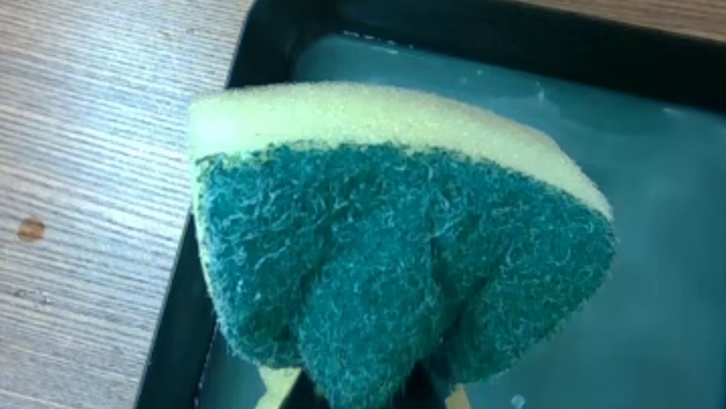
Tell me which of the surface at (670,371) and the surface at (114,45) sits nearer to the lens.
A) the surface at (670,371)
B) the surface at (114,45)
A
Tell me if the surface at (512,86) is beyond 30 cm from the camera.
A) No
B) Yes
A
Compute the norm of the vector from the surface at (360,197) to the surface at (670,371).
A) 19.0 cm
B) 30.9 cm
A
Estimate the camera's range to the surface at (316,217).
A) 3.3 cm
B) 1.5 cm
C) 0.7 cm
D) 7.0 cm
D
